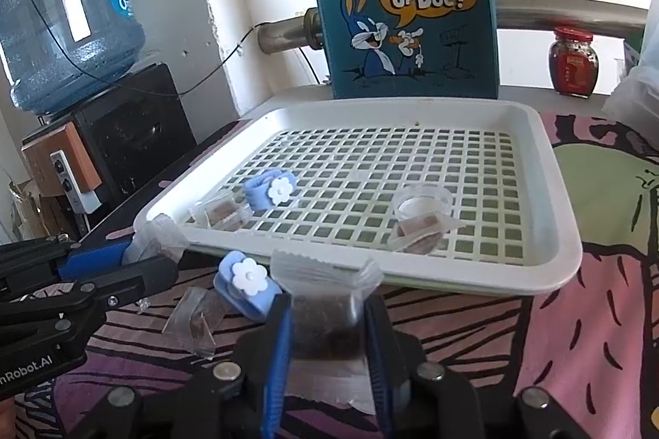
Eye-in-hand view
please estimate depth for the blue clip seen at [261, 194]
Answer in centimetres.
26.6 cm

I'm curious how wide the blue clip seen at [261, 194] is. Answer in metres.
0.044 m

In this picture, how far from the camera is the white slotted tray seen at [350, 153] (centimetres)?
32.8 cm

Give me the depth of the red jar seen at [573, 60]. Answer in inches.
14.6 in

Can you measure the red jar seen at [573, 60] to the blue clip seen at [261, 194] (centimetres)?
45.5 cm

